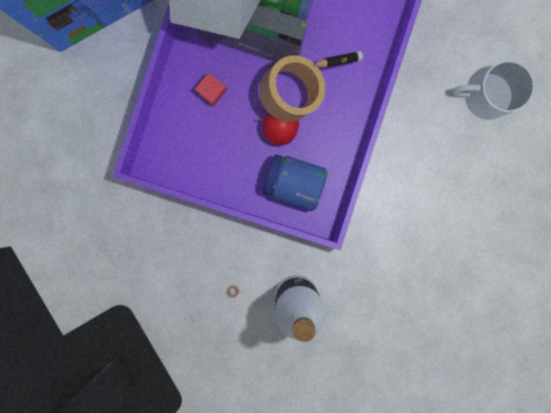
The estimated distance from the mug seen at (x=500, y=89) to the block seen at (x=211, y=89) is 51.4 centimeters.
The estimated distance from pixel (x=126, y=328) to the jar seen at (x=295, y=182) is 39.9 centimeters.
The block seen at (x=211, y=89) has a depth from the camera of 105.8 centimeters.
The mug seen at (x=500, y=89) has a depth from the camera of 109.5 centimeters.
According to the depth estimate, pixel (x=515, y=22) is 109.8 centimeters from the camera.
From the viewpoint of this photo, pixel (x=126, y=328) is 109.2 centimeters away.
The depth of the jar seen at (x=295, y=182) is 101.8 centimeters.
